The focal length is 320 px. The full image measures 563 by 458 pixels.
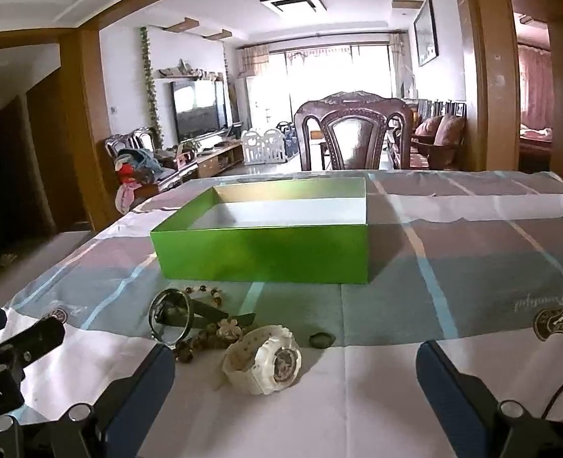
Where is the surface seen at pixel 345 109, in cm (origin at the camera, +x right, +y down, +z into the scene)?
(23.4, -44.9, 110.6)

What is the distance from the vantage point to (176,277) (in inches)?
16.16

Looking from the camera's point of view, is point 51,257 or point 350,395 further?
point 51,257

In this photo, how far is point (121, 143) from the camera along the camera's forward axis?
313.6 centimetres

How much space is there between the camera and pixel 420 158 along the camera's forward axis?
260.0 centimetres

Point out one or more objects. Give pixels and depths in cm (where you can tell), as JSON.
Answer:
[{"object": "bead bracelet", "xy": [204, 334]}, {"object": "white watch", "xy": [263, 358], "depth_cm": 21.5}]

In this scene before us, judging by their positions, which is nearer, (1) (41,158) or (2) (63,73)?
(2) (63,73)

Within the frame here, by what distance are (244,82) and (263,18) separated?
64.11 inches

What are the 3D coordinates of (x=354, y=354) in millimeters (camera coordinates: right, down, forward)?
(63, 108, 253)

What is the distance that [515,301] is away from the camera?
0.269 meters

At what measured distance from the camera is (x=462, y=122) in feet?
7.391

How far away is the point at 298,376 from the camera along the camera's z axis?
0.238 metres

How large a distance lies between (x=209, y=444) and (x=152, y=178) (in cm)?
318.3

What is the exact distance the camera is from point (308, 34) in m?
5.156

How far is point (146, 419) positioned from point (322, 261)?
0.283 m

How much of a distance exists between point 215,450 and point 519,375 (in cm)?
25.1

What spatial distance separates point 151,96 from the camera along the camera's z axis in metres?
3.700

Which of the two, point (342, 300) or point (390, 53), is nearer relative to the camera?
point (342, 300)
